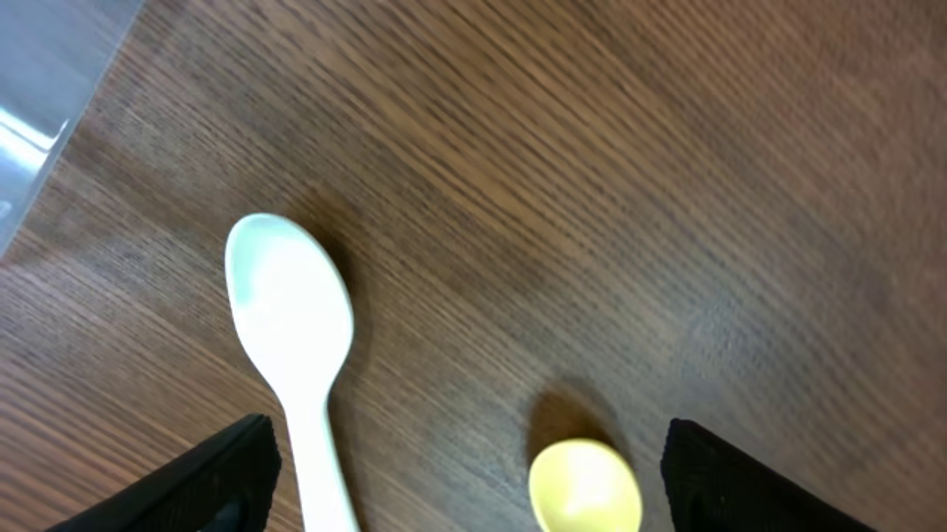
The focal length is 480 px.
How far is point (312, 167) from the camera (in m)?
0.127
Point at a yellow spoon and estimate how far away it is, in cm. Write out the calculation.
Pixel: (583, 485)
Edge pixels: (530, 485), (637, 485)
Size in pixels = 637 - 530 = 107 px
Actual size: about 3.3 cm
Distance = focal length * actual size / size in pixels = 480 * 3.3 / 107 = 14.8 cm
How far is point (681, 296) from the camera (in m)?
0.137
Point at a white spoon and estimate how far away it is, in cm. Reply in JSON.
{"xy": [290, 305], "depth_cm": 12.9}
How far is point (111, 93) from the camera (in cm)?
12.1
